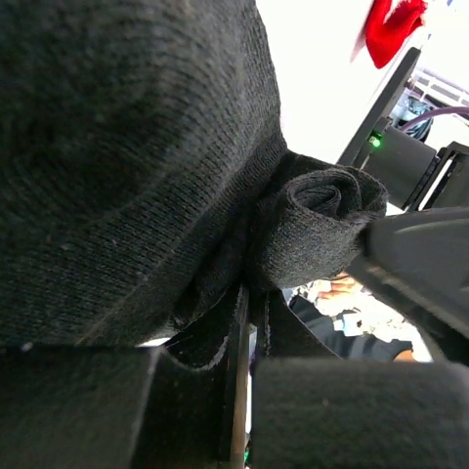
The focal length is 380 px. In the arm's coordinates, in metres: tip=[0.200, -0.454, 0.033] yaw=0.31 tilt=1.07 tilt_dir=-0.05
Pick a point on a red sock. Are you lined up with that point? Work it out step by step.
Red sock: pixel (385, 36)
Where the gripper would land if lowered vertically: (229, 265)
Offset right in the image ≈ 0.135 m
Offset up in the image ≈ 0.010 m
Image right, in the arm's axes = (cos(yaw), sin(yaw)) = (cos(0.31), sin(0.31)) = (0.952, 0.305)
Image up, in the arm's axes = (-sin(yaw), cos(yaw)) = (-0.305, 0.952)
Move = offset right × image right + offset up × image up = 0.135 × (0.952, 0.305) + 0.010 × (-0.305, 0.952) = (0.125, 0.051) m
Target = tip + move = (0.200, -0.454) + (0.125, 0.051) = (0.325, -0.403) m
Length of the move = √(0.125² + 0.051²) = 0.135 m
Lined up (within 0.02 m)? 0.135 ≥ 0.02, so no
